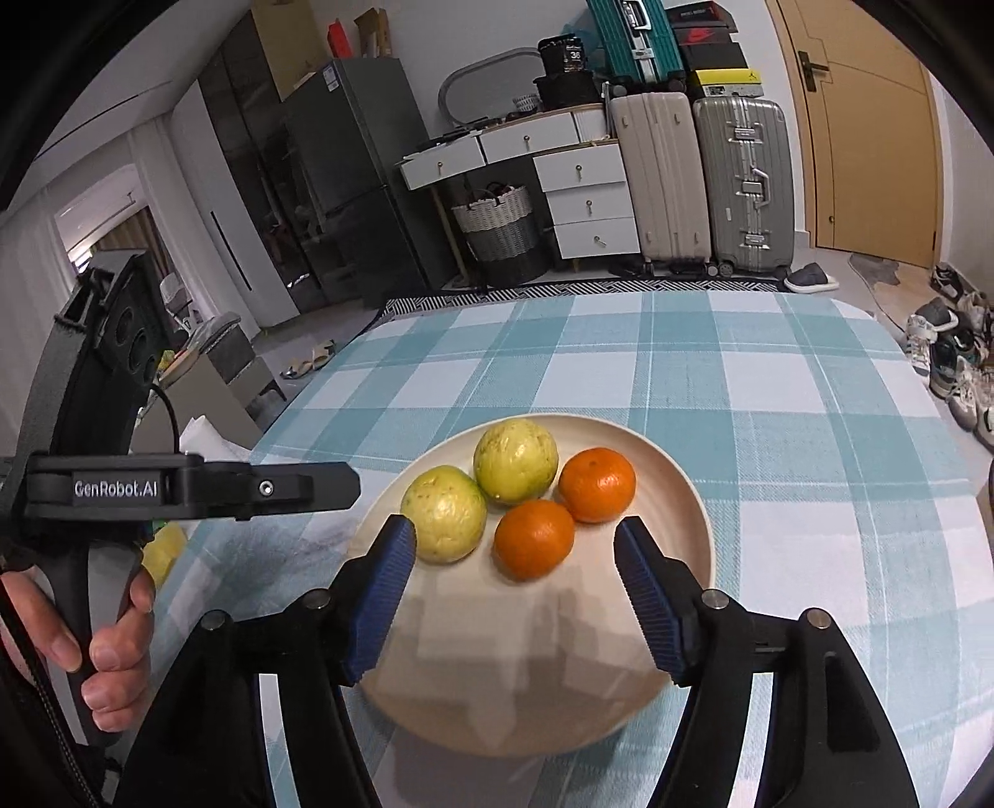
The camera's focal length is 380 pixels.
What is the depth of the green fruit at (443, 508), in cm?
19.6
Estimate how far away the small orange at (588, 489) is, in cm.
19.2
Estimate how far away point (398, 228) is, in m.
1.569
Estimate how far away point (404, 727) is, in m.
0.119
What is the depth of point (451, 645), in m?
0.169
